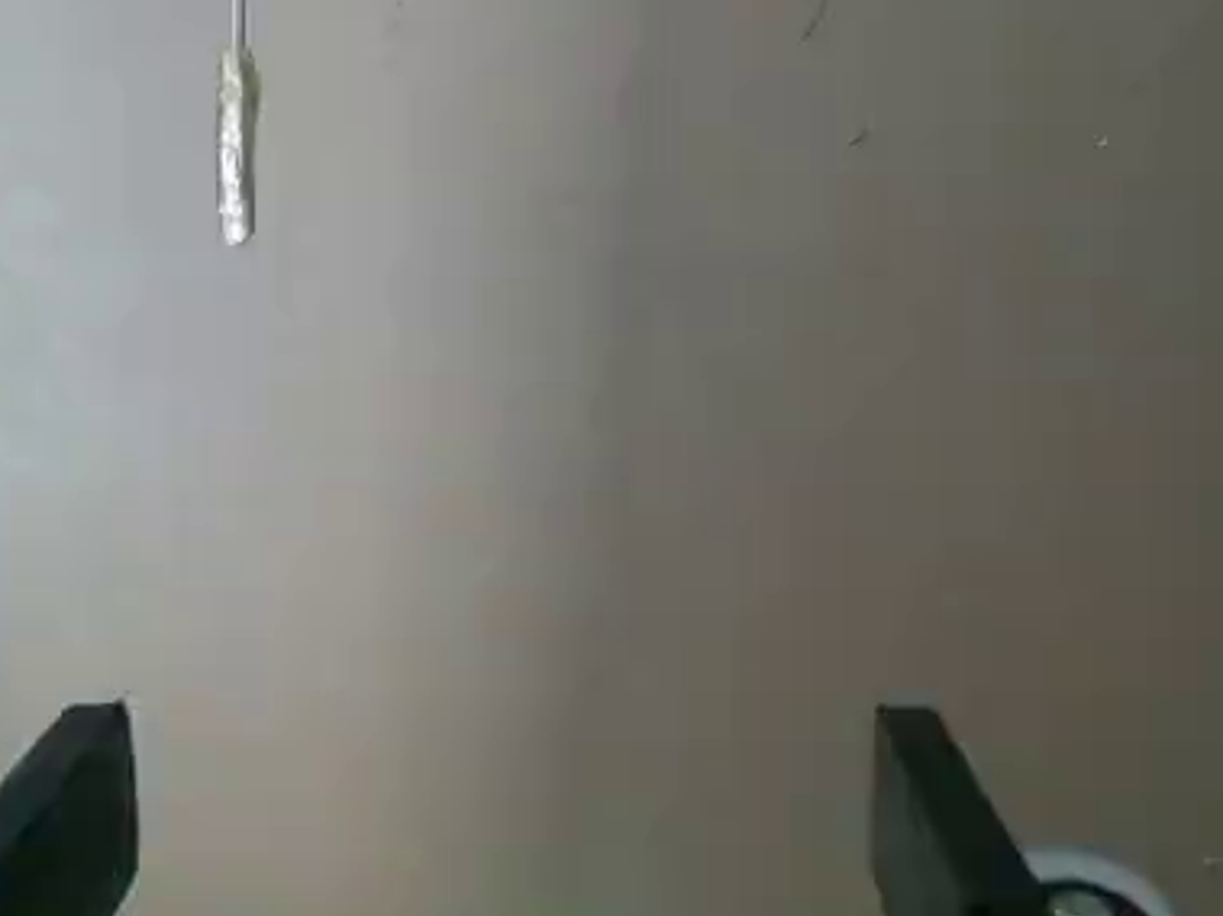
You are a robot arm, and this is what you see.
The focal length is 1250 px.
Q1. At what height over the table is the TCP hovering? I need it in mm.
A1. about 447mm

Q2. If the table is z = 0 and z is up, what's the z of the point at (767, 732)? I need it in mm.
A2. about 0mm

